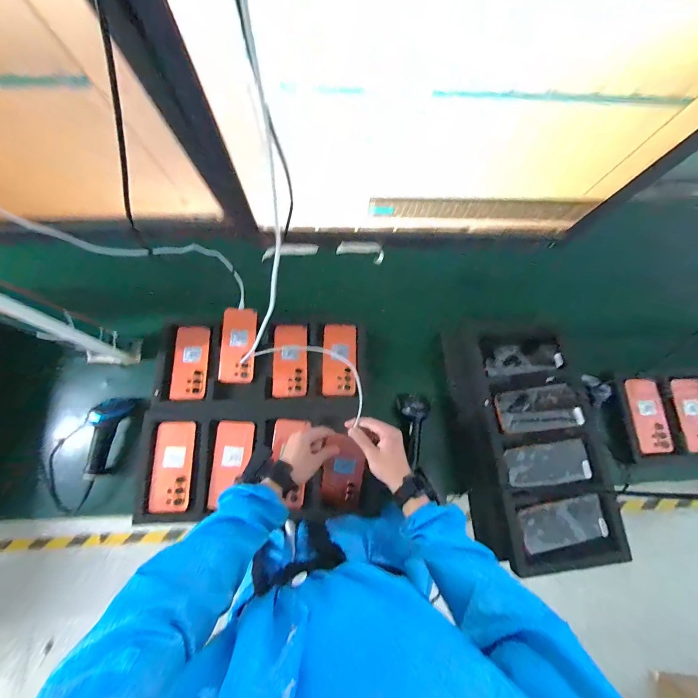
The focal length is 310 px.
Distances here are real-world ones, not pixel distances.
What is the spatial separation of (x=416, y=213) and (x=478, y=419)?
0.503 m

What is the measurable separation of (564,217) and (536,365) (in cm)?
44.2

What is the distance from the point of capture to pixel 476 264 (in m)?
0.683

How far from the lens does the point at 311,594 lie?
0.372 metres

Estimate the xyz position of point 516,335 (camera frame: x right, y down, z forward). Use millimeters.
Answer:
(370, -29, 688)

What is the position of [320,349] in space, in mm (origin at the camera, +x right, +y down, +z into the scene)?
(-70, 1, 768)

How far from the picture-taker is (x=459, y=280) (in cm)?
70.4

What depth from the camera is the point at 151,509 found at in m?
0.627

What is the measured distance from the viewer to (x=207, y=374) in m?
0.749

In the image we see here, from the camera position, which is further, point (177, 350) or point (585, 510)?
point (177, 350)

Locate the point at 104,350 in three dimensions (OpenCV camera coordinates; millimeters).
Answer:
(-591, 4, 752)

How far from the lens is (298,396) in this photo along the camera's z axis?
74.3 cm

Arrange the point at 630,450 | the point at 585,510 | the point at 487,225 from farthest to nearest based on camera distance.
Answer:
the point at 630,450, the point at 585,510, the point at 487,225

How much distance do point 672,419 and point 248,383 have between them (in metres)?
1.058

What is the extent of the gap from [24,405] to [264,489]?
74.7 centimetres

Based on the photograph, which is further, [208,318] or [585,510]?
[208,318]

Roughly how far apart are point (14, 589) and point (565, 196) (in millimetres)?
2621

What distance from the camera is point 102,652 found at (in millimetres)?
289

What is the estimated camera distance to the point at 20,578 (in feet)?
5.126

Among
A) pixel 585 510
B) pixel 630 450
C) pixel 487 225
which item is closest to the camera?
pixel 487 225

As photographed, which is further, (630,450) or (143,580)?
(630,450)

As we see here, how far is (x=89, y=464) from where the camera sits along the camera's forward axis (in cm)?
67.0

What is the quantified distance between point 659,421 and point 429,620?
2.777ft
